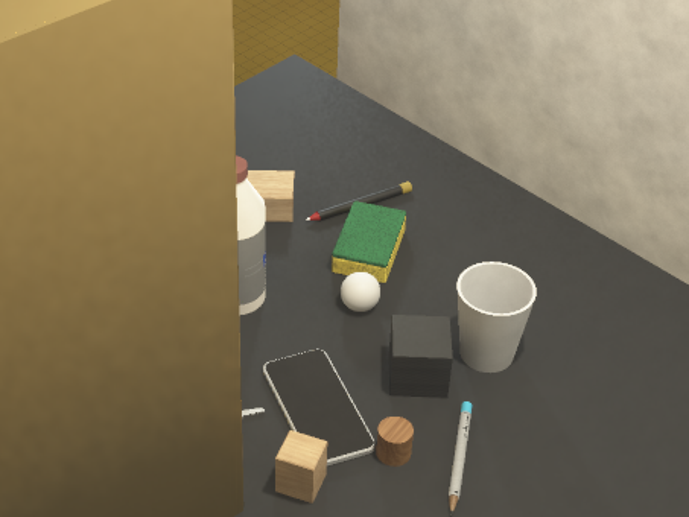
Q: Say which is nearer to the lens: the marker @ 365,199 or the point at 495,443.
A: Weighing the marker @ 365,199 against the point at 495,443 for camera distance, the nearer is the point at 495,443.
Q: how far apart the point at 262,367 and the block @ 300,466
A: The real-world distance between the point at 262,367 and the block @ 300,466 is approximately 0.18 metres.
Q: Work out how far the point at 377,216 is from the marker @ 365,199.
A: The straight-line distance between the point at 377,216 and the marker @ 365,199 is 0.06 metres.
Q: how far is it the point at 73,432 to the cylinder @ 394,441
A: Going straight from the point at 73,432 to the cylinder @ 394,441 covers 0.36 metres.
Q: Need to know the nearer one: the block @ 300,466 or the point at 377,216.
A: Comparing the block @ 300,466 and the point at 377,216, the smaller distance from the camera belongs to the block @ 300,466.
Q: How far is the point at 403,99 located from the point at 231,463?
A: The real-world distance between the point at 403,99 and the point at 231,463 is approximately 0.80 metres.
Q: For this image, determine the depth of the cylinder @ 394,441.
A: The cylinder @ 394,441 lies at roughly 1.30 metres from the camera.
Q: So how far away from us is the point at 73,432 in this picture?
A: From the viewpoint of this photo, the point at 73,432 is 1.05 metres away.
